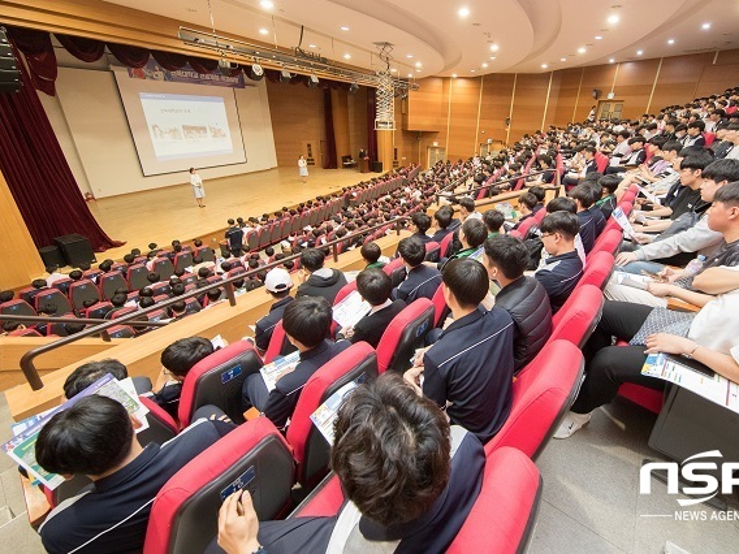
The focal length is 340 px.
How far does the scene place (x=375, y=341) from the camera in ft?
7.61

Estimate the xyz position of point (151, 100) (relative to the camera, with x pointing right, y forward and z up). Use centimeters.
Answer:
(-715, 1078, 575)

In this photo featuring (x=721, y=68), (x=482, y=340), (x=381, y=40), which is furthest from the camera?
(x=721, y=68)

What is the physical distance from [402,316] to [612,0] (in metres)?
8.59

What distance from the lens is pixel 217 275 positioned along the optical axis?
20.0ft

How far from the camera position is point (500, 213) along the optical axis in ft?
11.4

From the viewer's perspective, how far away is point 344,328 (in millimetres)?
2411

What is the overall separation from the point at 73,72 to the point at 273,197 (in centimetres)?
643

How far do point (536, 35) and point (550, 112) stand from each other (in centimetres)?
855

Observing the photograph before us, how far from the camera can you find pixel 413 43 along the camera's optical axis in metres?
9.96

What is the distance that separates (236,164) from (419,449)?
15603 mm

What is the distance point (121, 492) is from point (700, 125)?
29.7 feet

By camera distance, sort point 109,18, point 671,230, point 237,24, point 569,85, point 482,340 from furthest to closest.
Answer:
1. point 569,85
2. point 237,24
3. point 109,18
4. point 671,230
5. point 482,340

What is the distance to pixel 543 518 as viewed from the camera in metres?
1.46

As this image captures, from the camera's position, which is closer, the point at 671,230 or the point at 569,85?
the point at 671,230

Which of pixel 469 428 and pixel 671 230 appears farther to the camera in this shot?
pixel 671 230

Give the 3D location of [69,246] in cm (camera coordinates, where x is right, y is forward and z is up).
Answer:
(-659, 714, 67)

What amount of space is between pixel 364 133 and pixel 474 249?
63.9 feet

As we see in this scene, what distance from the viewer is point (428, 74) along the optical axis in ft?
56.0

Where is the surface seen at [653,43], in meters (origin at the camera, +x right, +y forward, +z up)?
(9.48, 11.91, 7.83)

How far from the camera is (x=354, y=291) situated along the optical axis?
100 inches

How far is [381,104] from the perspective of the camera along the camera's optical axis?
1156 centimetres

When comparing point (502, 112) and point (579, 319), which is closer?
point (579, 319)
